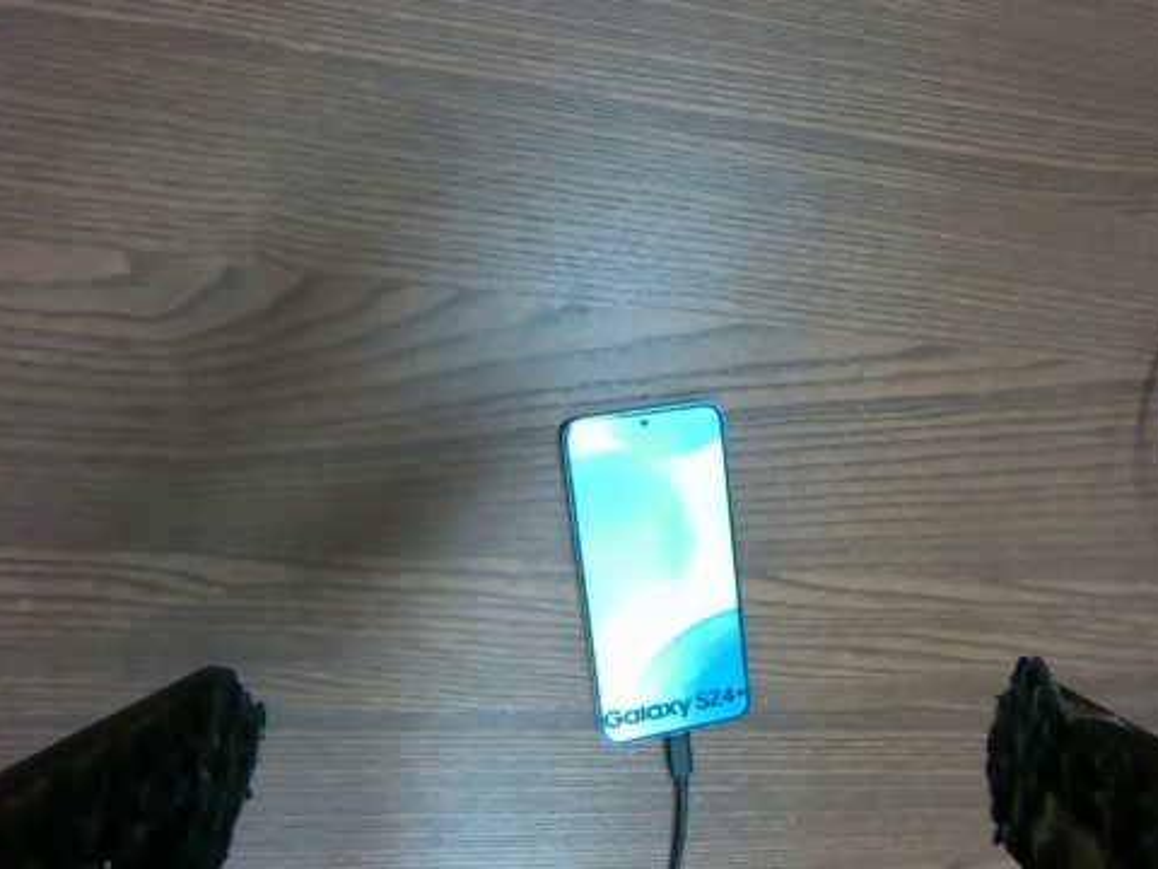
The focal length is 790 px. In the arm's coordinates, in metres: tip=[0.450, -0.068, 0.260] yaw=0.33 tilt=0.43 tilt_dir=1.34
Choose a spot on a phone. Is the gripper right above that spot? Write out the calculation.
Phone: pixel (645, 457)
Where the gripper would land: (489, 453)
Error right in the picture ≈ 0.069 m
Error up in the picture ≈ -0.002 m
Picture right, in the arm's axes = (cos(yaw), sin(yaw)) = (cos(0.33), sin(0.33)) = (0.946, 0.324)
Picture up, in the arm's axes = (-sin(yaw), cos(yaw)) = (-0.324, 0.946)
Move = error right * picture right + error up * picture up = 0.069 * (0.946, 0.324) + (-0.002) * (-0.324, 0.946) = (0.066, 0.020) m
New position = tip + move = (0.450, -0.068) + (0.066, 0.020) = (0.516, -0.048) m
Distance to move = sqrt(0.066^2 + 0.020^2) = 0.069 m
Lined up (within 0.02 m)? 0.069 >= 0.02, so no
